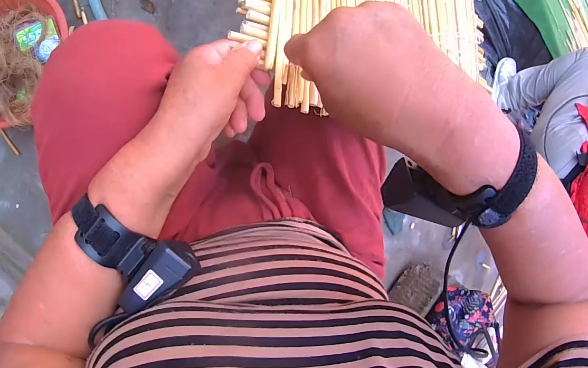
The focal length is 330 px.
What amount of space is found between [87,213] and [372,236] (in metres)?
0.328

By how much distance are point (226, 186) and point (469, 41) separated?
1.443 feet

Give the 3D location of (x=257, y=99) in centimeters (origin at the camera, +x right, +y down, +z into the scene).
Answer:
(-2.9, -7.0, 26.2)

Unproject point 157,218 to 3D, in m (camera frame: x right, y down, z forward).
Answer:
(-0.103, 0.026, 0.230)

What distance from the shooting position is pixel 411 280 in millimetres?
858

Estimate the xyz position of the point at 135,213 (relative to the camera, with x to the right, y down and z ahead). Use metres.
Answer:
(-0.109, 0.021, 0.205)

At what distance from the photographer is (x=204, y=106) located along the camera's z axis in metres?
0.211

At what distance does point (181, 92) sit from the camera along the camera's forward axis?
20.8 cm

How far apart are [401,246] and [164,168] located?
2.739ft

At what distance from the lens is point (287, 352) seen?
17.5 cm

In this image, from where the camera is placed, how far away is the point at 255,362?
16.3 cm

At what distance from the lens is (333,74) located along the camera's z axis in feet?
0.550

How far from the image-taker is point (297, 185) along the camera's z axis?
14.99 inches

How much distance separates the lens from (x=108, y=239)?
0.195m

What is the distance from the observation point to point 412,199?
0.203m

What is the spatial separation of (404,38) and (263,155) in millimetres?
267

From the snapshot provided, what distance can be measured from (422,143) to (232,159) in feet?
0.904
